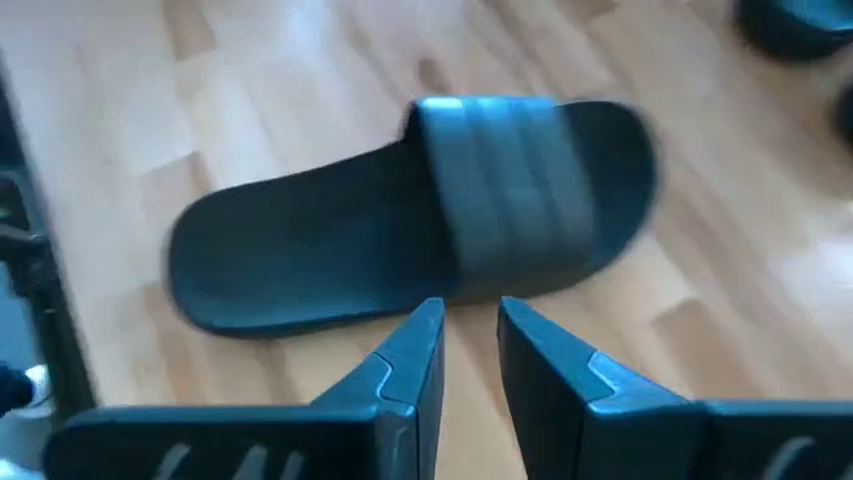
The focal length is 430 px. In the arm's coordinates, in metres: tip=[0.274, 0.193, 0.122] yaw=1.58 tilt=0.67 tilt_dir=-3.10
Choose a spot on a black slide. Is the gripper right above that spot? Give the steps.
Black slide: at (493, 207)
Going straight down, the gripper lands at: (461, 349)
Error right in the image ≈ 0.014 m
Error up in the image ≈ 0.057 m
Image right, in the arm's axes = (cos(yaw), sin(yaw)) = (cos(1.58), sin(1.58)) = (-0.009, 1.000)
Image up, in the arm's axes = (-sin(yaw), cos(yaw)) = (-1.000, -0.009)
Move = error right · image right + error up · image up = 0.014 · (-0.009, 1.000) + 0.057 · (-1.000, -0.009) = (-0.057, 0.013) m
New position = tip + move = (0.274, 0.193) + (-0.057, 0.013) = (0.217, 0.206) m
Length of the move = √((-0.057)² + 0.013²) = 0.058 m
Lined up (within 0.02 m)? 0.058 ≥ 0.02, so no
